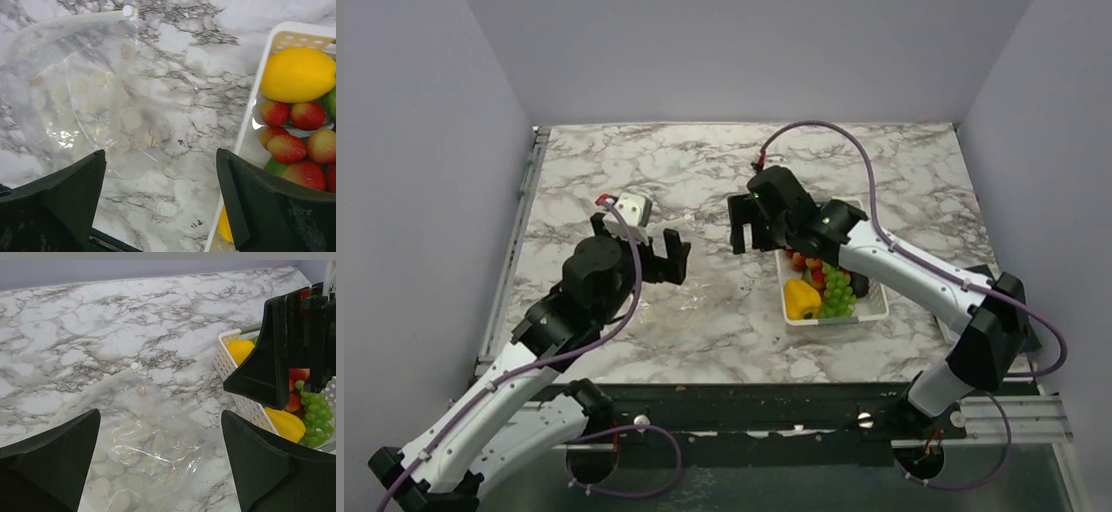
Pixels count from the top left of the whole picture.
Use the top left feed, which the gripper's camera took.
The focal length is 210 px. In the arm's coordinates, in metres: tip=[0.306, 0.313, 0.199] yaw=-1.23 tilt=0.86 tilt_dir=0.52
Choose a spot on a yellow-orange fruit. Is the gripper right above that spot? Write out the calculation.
Yellow-orange fruit: pixel (296, 73)
Spot straight below the gripper: (190, 135)
Offset right in the picture ≈ 0.126 m
Offset up in the picture ≈ 0.074 m
Picture right, in the arm's axes = (cos(yaw), sin(yaw)) = (cos(-1.23), sin(-1.23)) = (0.334, -0.942)
Picture up, in the arm's axes = (-sin(yaw), cos(yaw)) = (0.942, 0.334)
Move = offset right · picture right + offset up · picture up = 0.126 · (0.334, -0.942) + 0.074 · (0.942, 0.334) = (0.112, -0.094) m
Goal = tip + move = (0.306, 0.313) + (0.112, -0.094) = (0.418, 0.219) m
Distance to move = √(0.112² + (-0.094)²) = 0.146 m
Lined up (within 0.02 m)? 0.146 ≥ 0.02, so no
